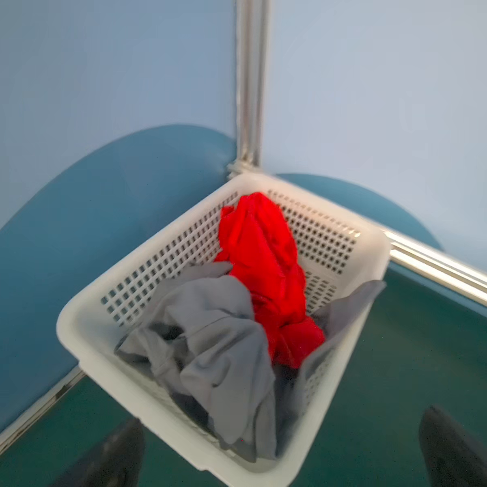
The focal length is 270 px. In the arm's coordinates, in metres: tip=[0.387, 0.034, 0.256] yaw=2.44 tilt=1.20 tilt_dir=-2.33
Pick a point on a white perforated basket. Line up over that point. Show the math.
White perforated basket: pixel (343, 246)
Where the gripper would land: (248, 468)
Offset right in the image ≈ 0.132 m
Offset up in the image ≈ 0.262 m
Image right, in the arm's axes = (cos(yaw), sin(yaw)) = (cos(2.44), sin(2.44)) = (-0.764, 0.645)
Image up, in the arm's axes = (-sin(yaw), cos(yaw)) = (-0.645, -0.764)
Move = offset right × image right + offset up × image up = 0.132 × (-0.764, 0.645) + 0.262 × (-0.645, -0.764) = (-0.270, -0.115) m
New position = tip + move = (0.387, 0.034) + (-0.270, -0.115) = (0.117, -0.081) m
Length of the move = √((-0.270)² + (-0.115)²) = 0.293 m
Lined up to begin with (within 0.02 m)? 0.293 ≥ 0.02, so no
